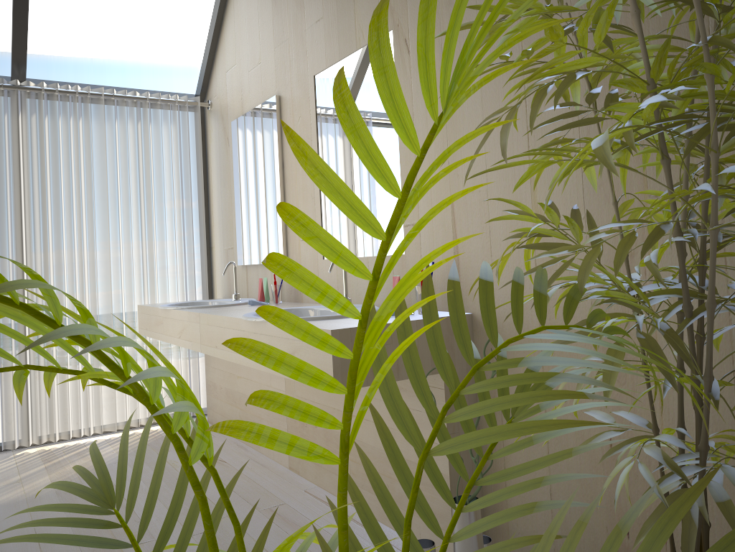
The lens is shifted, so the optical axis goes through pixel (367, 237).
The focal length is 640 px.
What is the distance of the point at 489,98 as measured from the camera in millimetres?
1997

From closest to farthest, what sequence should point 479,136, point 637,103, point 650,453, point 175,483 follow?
point 650,453 → point 637,103 → point 479,136 → point 175,483

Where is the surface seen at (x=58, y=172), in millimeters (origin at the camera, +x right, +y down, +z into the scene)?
(-1802, -378, 3705)

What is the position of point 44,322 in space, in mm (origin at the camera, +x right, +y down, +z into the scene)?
(-227, 59, 446)

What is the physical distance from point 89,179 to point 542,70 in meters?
3.59

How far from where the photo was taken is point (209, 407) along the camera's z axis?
3988 mm

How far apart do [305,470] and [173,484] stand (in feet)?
2.00

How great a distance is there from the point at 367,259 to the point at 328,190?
7.48ft

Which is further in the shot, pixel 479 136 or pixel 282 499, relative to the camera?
pixel 282 499

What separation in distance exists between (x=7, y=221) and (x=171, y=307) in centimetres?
116

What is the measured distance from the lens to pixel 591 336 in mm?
853

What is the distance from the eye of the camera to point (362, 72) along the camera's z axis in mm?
2634

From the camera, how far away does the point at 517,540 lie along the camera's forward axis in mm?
553

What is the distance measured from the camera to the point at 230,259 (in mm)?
3977

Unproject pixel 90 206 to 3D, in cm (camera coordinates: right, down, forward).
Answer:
(-166, -19, 381)

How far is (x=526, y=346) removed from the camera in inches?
23.6

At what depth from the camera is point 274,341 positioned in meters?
2.14

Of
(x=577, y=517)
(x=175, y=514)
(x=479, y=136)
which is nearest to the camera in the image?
(x=175, y=514)

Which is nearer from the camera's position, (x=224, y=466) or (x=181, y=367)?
(x=224, y=466)

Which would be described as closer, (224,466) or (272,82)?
(224,466)

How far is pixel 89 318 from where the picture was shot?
1.39 feet

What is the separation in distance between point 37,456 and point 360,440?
2084 millimetres

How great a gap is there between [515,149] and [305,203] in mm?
1398
